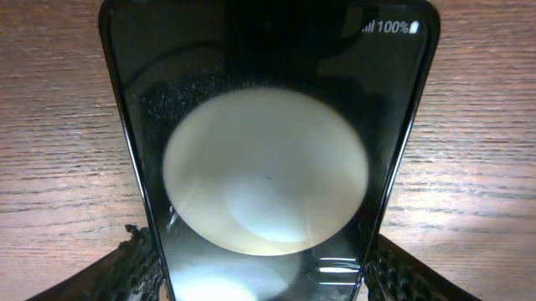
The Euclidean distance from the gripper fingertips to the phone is 5.8 centimeters.
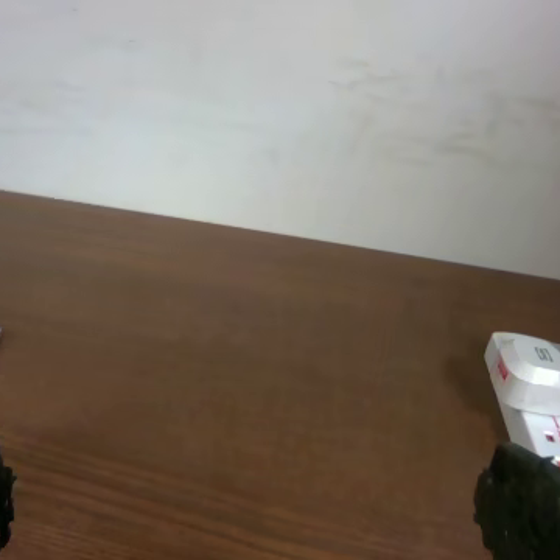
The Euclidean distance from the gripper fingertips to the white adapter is 31.0 centimeters.
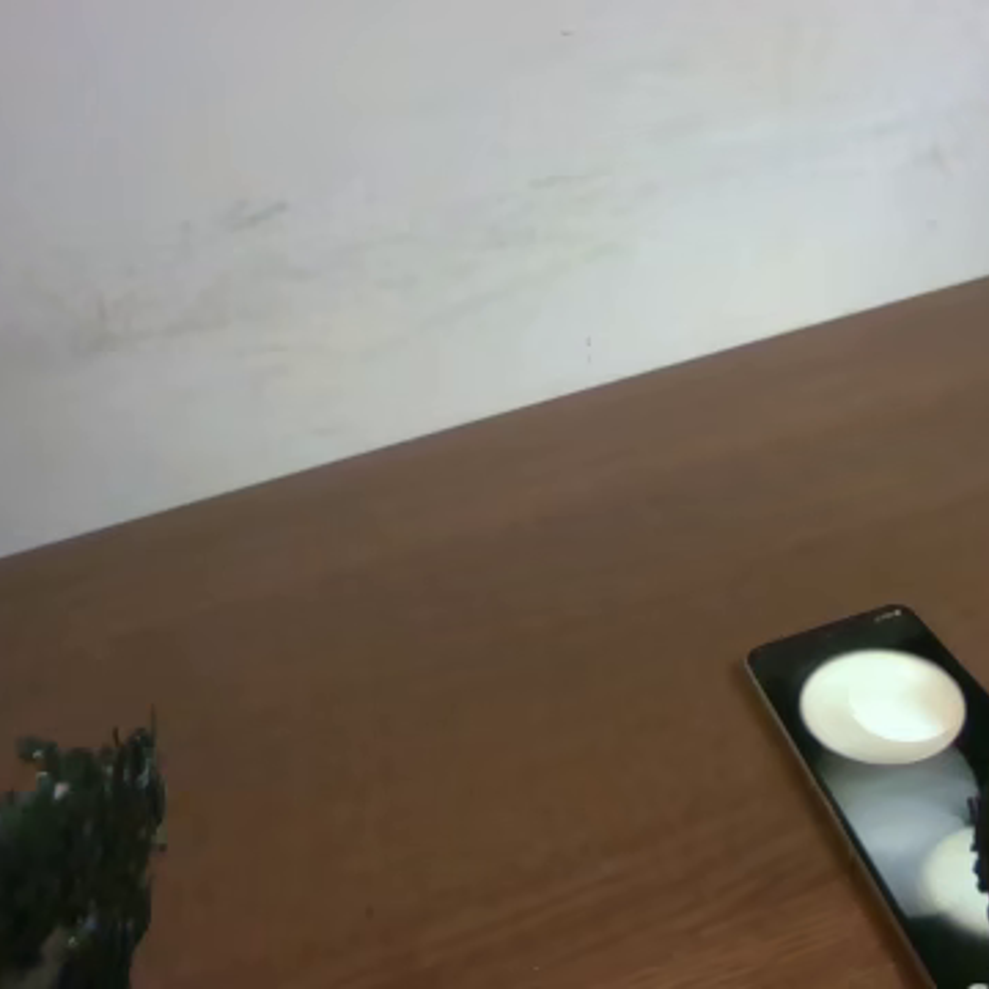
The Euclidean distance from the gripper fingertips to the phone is 22.4 centimeters.
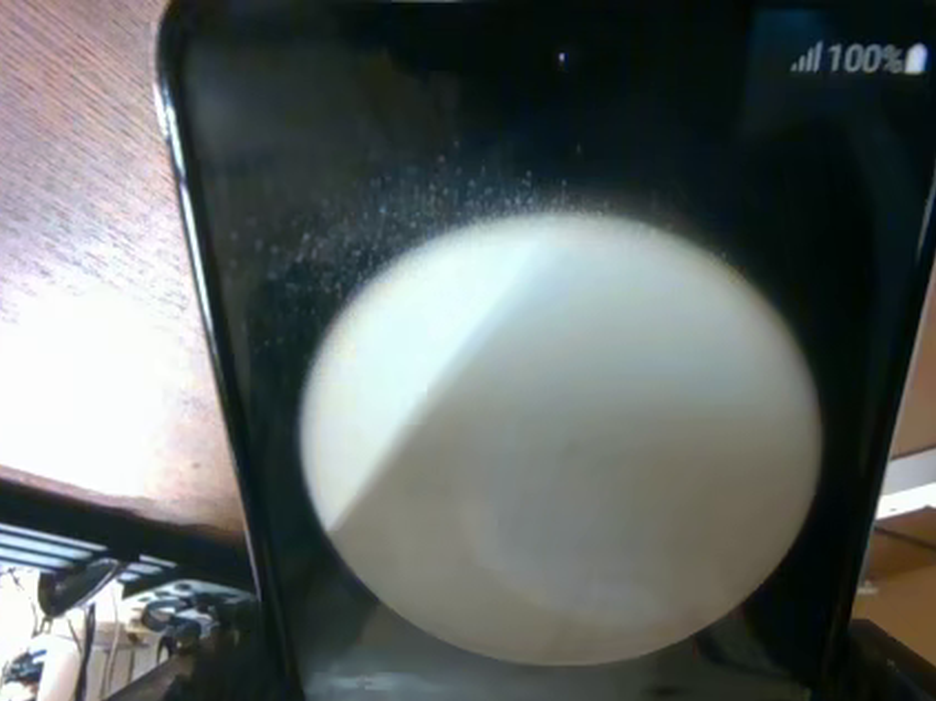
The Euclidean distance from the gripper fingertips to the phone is 6.8 centimeters.
